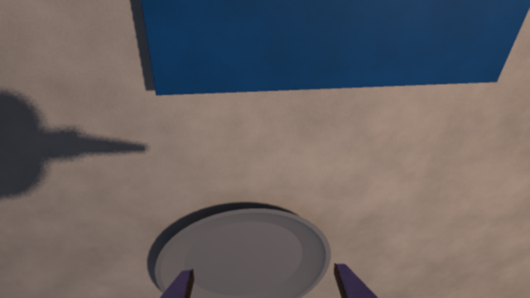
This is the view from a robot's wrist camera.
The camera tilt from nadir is 38°.
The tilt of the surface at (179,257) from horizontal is 20°.
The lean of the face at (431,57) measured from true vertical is 90°.
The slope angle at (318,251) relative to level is 25°.
